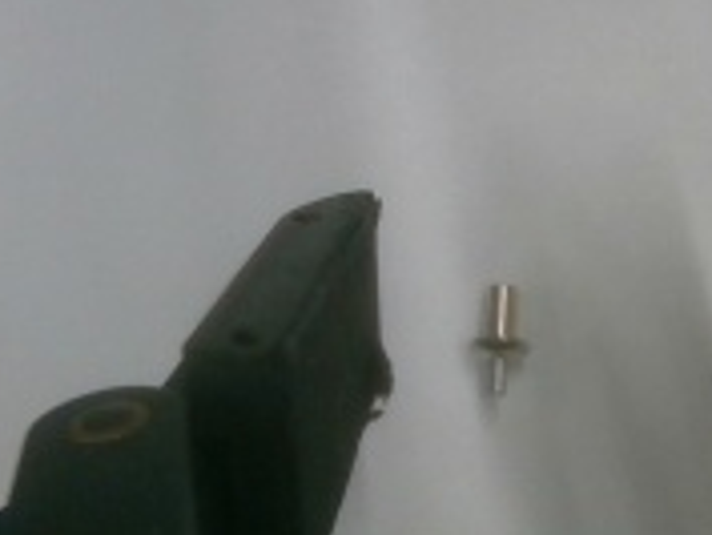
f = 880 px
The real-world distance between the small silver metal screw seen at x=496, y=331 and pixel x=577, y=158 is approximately 3.1 cm.
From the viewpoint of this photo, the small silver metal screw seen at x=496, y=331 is 13.5 cm away.
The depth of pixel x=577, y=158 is 13.8 cm.
